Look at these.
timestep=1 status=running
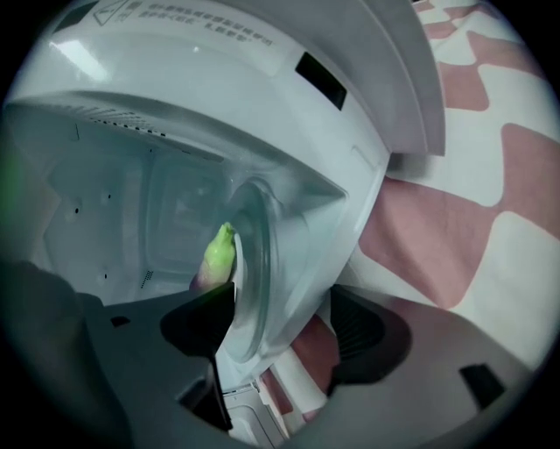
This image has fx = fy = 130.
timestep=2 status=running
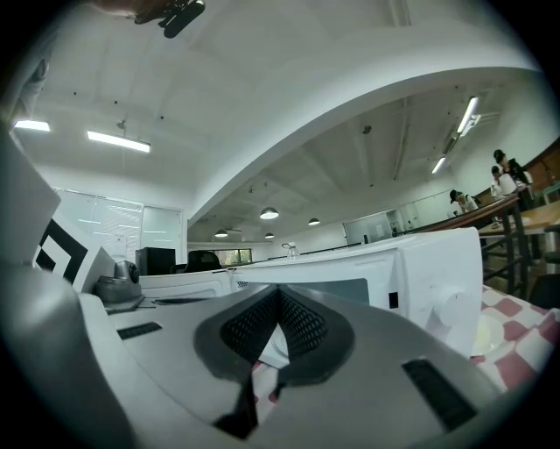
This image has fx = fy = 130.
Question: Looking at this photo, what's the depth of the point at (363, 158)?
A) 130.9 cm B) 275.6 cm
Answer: B) 275.6 cm

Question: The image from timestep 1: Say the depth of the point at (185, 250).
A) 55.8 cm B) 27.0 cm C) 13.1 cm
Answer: B) 27.0 cm

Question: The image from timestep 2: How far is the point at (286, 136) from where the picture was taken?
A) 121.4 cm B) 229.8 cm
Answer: A) 121.4 cm

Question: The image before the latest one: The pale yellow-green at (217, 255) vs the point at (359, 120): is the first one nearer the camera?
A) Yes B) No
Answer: B) No

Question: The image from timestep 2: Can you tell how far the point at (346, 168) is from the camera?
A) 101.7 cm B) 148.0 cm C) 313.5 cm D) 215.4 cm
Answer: C) 313.5 cm

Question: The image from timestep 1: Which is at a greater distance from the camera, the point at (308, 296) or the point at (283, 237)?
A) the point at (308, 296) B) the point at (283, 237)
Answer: B) the point at (283, 237)

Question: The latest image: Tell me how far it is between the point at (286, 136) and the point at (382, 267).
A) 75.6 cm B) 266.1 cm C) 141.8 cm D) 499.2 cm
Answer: C) 141.8 cm

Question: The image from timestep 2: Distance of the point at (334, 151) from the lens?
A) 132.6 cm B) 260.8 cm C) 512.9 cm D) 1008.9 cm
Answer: B) 260.8 cm

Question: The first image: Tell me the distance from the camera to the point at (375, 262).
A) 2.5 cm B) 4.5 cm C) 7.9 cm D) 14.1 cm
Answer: C) 7.9 cm

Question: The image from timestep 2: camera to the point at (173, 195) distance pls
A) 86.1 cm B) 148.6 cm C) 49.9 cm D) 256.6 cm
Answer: D) 256.6 cm

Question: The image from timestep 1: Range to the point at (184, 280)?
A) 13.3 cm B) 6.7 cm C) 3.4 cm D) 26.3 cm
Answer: D) 26.3 cm

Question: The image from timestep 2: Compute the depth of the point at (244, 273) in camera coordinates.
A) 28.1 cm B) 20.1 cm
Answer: A) 28.1 cm

